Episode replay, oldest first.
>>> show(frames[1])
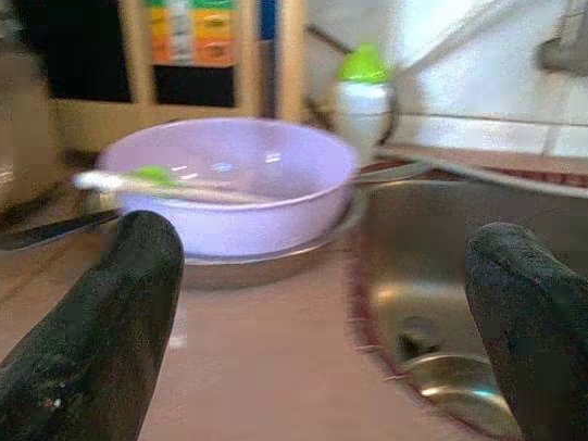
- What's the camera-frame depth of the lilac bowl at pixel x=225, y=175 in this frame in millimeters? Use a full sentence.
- Measured from the camera, the lilac bowl at pixel x=225, y=175 is 296 millimetres away.
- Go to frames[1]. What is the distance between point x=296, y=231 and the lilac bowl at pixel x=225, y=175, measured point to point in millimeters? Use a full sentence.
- Measured in 3D, the distance from point x=296, y=231 to the lilac bowl at pixel x=225, y=175 is 84 millimetres.
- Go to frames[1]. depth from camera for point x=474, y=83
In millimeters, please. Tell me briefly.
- The camera is separated from point x=474, y=83 by 495 millimetres.
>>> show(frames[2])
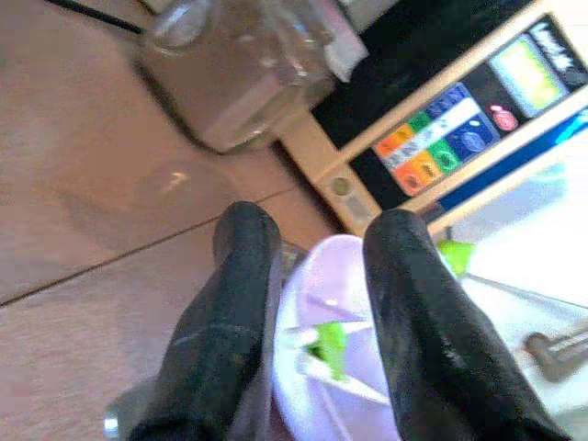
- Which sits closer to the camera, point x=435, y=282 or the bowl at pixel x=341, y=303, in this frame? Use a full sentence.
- Point x=435, y=282 and the bowl at pixel x=341, y=303 differ in depth, and the closer of them is point x=435, y=282.
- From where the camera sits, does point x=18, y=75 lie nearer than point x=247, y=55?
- yes
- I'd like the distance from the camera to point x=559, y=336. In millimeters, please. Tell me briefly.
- The camera sees point x=559, y=336 at a depth of 526 millimetres.
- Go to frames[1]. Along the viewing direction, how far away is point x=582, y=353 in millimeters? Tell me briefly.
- The depth at point x=582, y=353 is 63 millimetres.
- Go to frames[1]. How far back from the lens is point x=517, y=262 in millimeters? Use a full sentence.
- The estimated depth of point x=517, y=262 from the camera is 83 millimetres.
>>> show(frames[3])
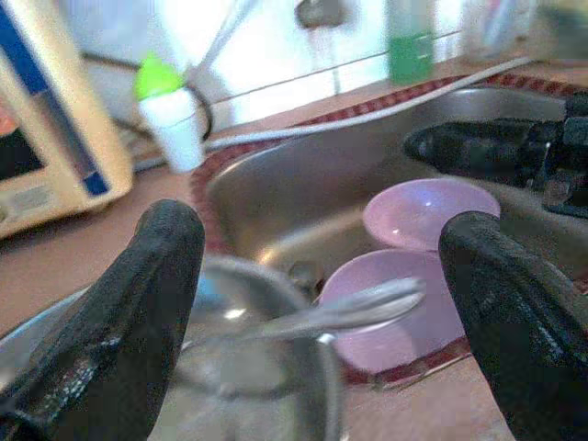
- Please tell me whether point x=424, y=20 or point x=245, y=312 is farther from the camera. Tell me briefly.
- For point x=424, y=20 versus point x=245, y=312, the deeper object is point x=424, y=20.
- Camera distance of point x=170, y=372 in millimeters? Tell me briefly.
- The range from the camera to point x=170, y=372 is 76 millimetres.
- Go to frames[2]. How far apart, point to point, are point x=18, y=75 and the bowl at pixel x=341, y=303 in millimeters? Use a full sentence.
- distance from point x=18, y=75 to the bowl at pixel x=341, y=303 is roughly 223 millimetres
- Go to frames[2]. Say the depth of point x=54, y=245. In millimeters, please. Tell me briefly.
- Along the camera's viewing axis, point x=54, y=245 is 156 millimetres out.
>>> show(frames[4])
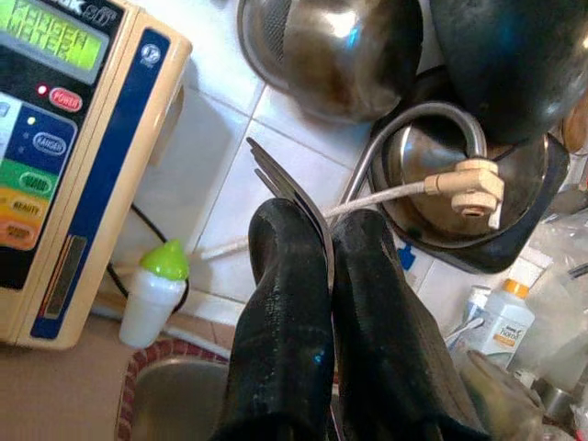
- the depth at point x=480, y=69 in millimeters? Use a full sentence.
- From the viewpoint of this photo, point x=480, y=69 is 392 millimetres away.
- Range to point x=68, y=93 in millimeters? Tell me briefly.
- Measured from the camera, point x=68, y=93 is 253 millimetres away.
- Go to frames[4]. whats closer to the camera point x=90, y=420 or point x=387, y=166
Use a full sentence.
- Checking point x=90, y=420 against point x=387, y=166, the one with less depth is point x=90, y=420.
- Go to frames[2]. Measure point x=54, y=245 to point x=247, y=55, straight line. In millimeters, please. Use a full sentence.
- The actual distance between point x=54, y=245 and point x=247, y=55 is close to 176 millimetres.
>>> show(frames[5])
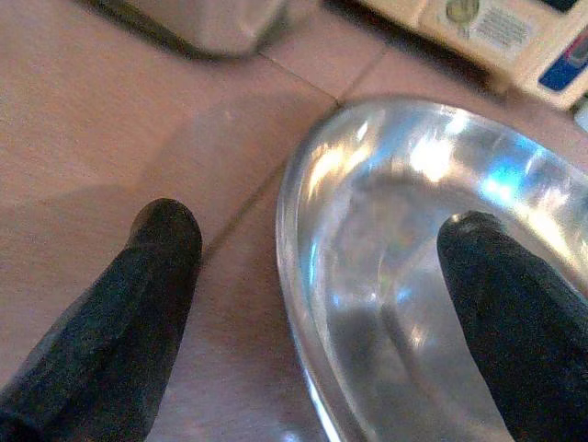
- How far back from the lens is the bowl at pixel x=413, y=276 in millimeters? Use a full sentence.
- The camera sees the bowl at pixel x=413, y=276 at a depth of 131 millimetres.
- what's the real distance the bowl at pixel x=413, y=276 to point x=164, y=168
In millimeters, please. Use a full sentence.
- The straight-line distance between the bowl at pixel x=413, y=276 and point x=164, y=168 is 98 millimetres.
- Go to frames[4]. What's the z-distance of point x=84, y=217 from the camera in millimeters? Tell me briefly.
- Point x=84, y=217 lies at roughly 276 millimetres from the camera.
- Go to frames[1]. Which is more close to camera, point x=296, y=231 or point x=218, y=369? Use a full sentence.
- Weighing point x=296, y=231 against point x=218, y=369 for camera distance, the nearer is point x=218, y=369.
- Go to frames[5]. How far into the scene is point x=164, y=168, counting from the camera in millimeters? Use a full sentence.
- Seen from the camera, point x=164, y=168 lies at a depth of 135 millimetres.
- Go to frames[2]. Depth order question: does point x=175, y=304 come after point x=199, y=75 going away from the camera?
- no
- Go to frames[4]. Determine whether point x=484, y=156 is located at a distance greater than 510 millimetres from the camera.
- no
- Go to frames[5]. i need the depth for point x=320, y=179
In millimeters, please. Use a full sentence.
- Seen from the camera, point x=320, y=179 lies at a depth of 131 millimetres.
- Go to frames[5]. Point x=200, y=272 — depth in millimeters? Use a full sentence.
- The distance from the camera to point x=200, y=272 comes out to 112 millimetres.
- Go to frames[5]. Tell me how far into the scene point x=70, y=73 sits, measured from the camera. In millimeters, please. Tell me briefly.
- Point x=70, y=73 is at a depth of 149 millimetres.
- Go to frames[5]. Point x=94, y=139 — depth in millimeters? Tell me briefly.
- Along the camera's viewing axis, point x=94, y=139 is 132 millimetres out.
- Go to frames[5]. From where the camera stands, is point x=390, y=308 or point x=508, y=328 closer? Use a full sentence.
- Of the two, point x=390, y=308 and point x=508, y=328, the one nearest the camera is point x=508, y=328.
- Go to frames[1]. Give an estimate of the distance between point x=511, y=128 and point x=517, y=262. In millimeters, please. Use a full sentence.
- A straight line from point x=511, y=128 to point x=517, y=262 would be 492 millimetres long.
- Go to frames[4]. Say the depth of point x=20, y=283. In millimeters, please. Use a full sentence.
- From where the picture was taken, point x=20, y=283 is about 270 millimetres away.
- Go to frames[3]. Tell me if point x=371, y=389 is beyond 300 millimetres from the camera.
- no
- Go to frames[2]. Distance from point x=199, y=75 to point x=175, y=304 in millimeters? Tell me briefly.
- The distance separating point x=175, y=304 and point x=199, y=75 is roughly 169 millimetres.
